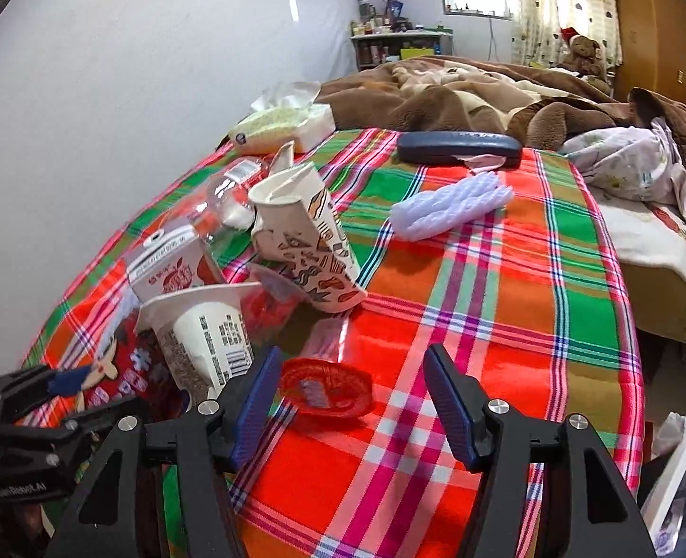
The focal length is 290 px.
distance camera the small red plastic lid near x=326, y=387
12.0 centimetres

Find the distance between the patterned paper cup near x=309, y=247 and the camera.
13.8 centimetres

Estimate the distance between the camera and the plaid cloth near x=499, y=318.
15.5 centimetres

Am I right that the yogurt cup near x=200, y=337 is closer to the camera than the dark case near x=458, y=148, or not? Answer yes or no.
yes

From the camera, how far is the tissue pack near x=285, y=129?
34.6 centimetres

